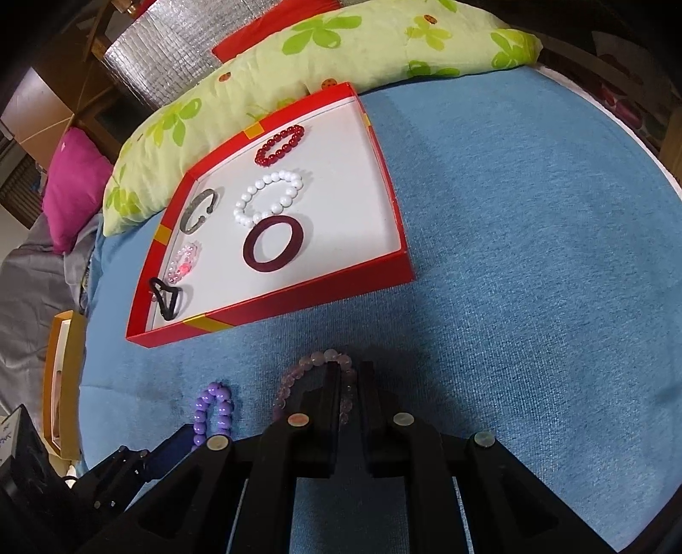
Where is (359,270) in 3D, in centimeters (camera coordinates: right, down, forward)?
(0.6, -1.4, 12.4)

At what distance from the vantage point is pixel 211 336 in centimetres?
18.1

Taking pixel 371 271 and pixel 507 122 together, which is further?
pixel 507 122

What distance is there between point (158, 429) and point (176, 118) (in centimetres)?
39.4

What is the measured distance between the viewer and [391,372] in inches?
4.88

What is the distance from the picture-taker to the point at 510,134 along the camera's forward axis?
0.156 meters

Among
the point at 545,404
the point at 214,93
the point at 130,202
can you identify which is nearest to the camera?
the point at 545,404

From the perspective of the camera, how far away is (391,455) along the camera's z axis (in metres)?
0.068

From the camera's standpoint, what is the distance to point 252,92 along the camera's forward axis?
230 millimetres

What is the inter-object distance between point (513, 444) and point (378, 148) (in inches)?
7.33

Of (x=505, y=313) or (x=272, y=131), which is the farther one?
(x=272, y=131)

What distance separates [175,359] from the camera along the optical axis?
0.190 metres

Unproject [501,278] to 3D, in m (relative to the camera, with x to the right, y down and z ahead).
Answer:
(0.083, -0.012, 0.121)

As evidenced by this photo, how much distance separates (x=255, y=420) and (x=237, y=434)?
0.019m

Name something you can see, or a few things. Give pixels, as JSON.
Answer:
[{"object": "orange box", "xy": [64, 375]}, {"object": "magenta cushion", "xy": [72, 179]}, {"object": "pale pink bead bracelet", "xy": [294, 379]}]

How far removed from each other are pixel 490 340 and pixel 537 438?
2.18 inches

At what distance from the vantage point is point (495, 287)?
4.76 inches

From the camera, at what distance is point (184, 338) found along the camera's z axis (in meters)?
0.190
